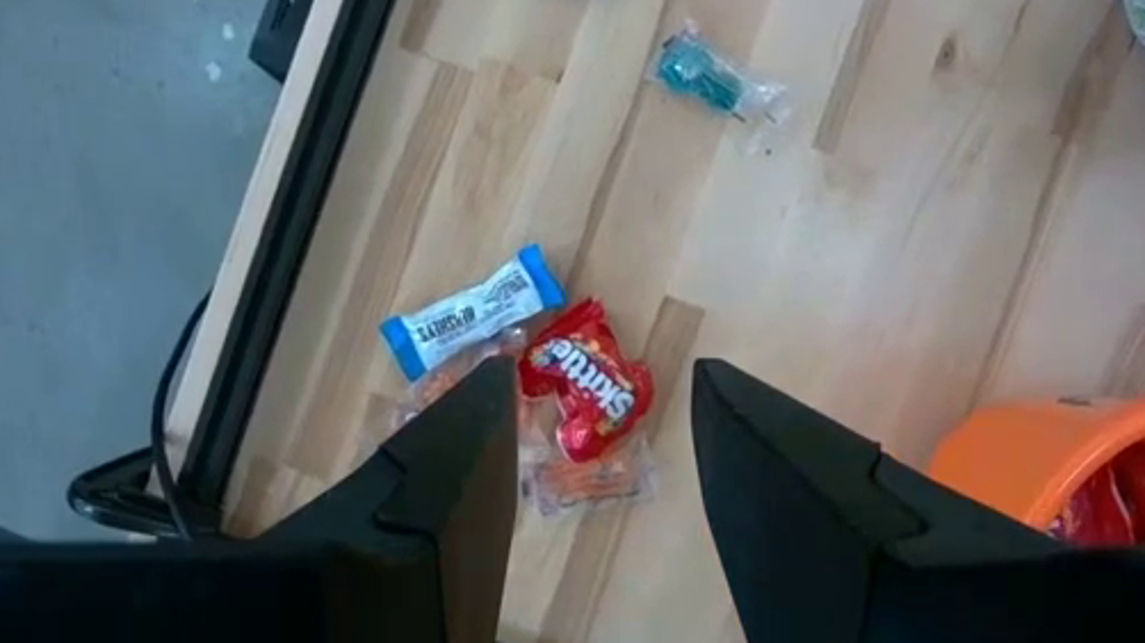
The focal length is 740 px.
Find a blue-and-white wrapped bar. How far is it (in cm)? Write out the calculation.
Pixel: (468, 318)
Edges: (393, 355), (551, 272)
Size in the image = sqrt((551 - 393)^2 + (355 - 272)^2) = 178 px
True size: about 9.1 cm
Depth = focal length * true size / size in the image = 740 * 9.1 / 178 = 37.8 cm
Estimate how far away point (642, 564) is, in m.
0.383
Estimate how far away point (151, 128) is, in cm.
125.8
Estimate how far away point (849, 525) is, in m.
0.062
